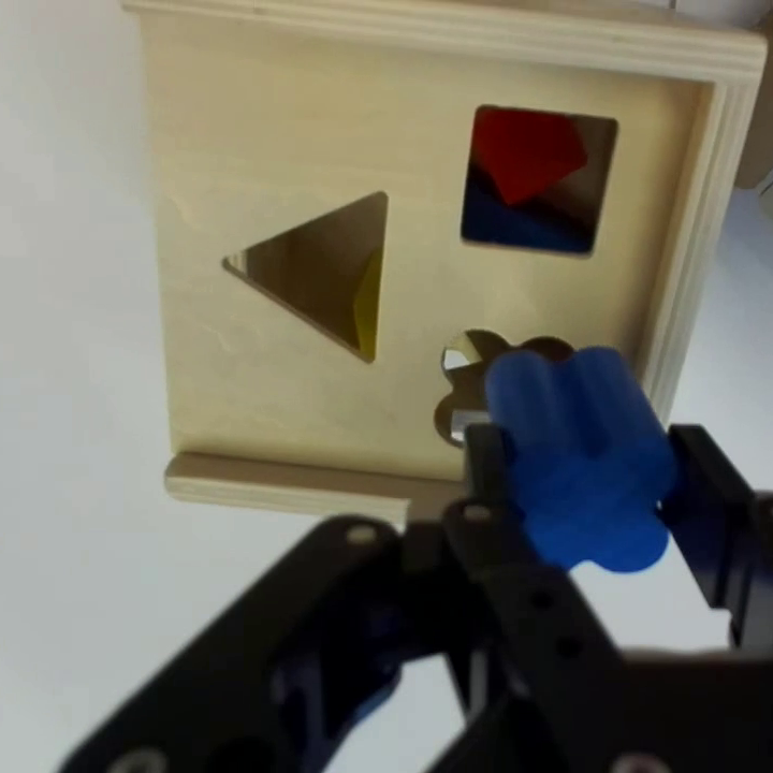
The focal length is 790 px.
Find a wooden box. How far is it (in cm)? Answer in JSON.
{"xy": [316, 95], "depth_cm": 17.9}
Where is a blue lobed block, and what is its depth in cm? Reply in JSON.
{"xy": [592, 460], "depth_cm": 15.0}
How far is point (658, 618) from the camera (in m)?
0.427
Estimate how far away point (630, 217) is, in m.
0.193
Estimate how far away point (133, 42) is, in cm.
29.7
